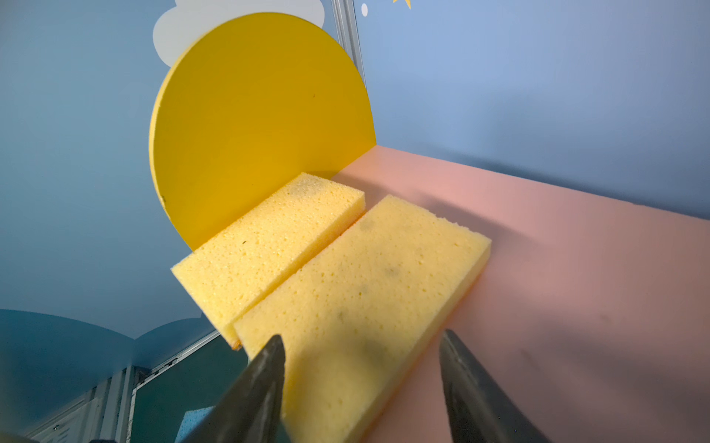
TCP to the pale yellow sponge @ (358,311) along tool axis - 1.9 cm.
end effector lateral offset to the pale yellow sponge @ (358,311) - Right: 0.2 cm.
